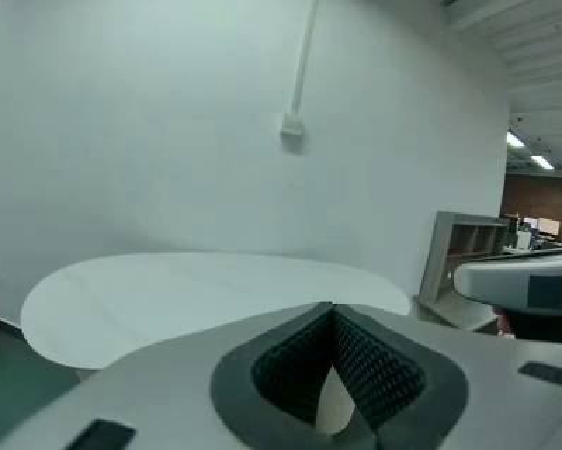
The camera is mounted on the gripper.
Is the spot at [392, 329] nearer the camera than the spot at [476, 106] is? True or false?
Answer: true
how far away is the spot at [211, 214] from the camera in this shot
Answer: 89.5cm
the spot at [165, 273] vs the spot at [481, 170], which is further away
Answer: the spot at [481, 170]
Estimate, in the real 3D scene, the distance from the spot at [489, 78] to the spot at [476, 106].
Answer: 39.9cm
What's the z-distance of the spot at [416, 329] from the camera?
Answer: 6.5cm
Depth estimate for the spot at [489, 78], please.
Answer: 91.8cm
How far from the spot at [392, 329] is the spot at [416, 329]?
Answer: 0.9cm
